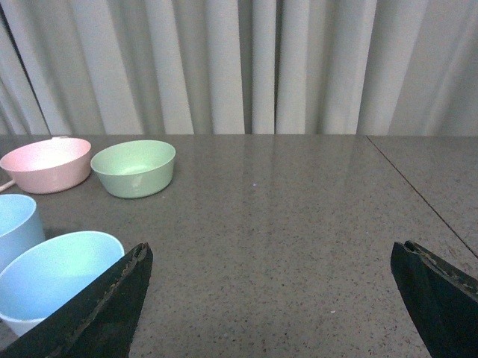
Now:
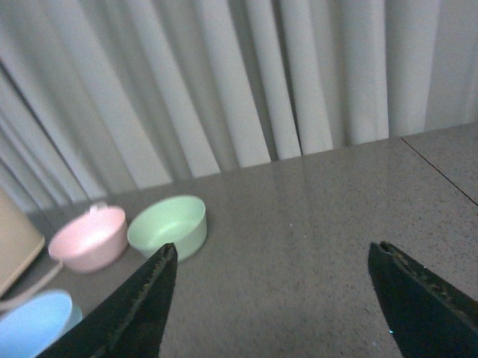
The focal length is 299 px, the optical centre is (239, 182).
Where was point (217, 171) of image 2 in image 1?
[191, 132]
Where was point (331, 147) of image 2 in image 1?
[303, 131]
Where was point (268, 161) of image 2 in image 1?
[242, 133]
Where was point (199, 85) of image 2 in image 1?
[191, 41]
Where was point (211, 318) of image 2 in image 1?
[164, 247]
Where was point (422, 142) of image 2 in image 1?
[383, 142]
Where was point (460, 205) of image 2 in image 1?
[405, 192]
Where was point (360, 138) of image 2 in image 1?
[330, 129]
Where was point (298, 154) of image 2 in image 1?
[271, 132]
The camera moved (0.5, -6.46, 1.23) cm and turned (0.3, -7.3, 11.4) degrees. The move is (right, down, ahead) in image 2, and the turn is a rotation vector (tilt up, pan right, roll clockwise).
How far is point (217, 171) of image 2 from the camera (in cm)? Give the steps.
Match in image 1: (191, 132)
Lens distortion: small
With the camera's turn undone = (191, 132) rotated by (-0.3, 7.3, -11.4) degrees = (221, 141)
Parallax in y = 141 - 171 = -30 px
Pixels from centre = 141 - 182 = -41 px
Depth = (focal length * move down - pixels from centre * move ahead) / parallax = (299 * (-6.46) - (-41) * 1.23) / (-30) = (-1931.54 - (-50.43)) / (-30) = -1881.11 / (-30) = 62.7 cm
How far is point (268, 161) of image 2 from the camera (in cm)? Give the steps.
Match in image 1: (242, 133)
Lens distortion: small
With the camera's turn undone = (242, 133) rotated by (-0.3, 7.3, -11.4) degrees = (270, 131)
Parallax in y = 131 - 161 = -30 px
Pixels from centre = 131 - 182 = -51 px
Depth = (focal length * move down - pixels from centre * move ahead) / parallax = (299 * (-6.46) - (-51) * 1.23) / (-30) = (-1931.54 - (-62.73)) / (-30) = -1868.81 / (-30) = 62.3 cm
